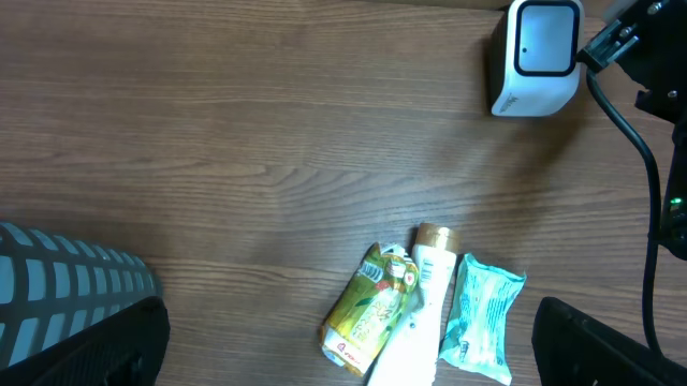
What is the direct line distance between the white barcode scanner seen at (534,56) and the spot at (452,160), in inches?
5.9in.
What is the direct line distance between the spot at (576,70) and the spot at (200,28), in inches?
19.2in.
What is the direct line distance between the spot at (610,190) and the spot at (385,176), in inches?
11.4in.
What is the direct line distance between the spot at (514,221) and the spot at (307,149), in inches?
10.8in.
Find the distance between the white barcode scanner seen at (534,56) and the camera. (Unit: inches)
15.8in.
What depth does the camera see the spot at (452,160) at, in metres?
0.448m.
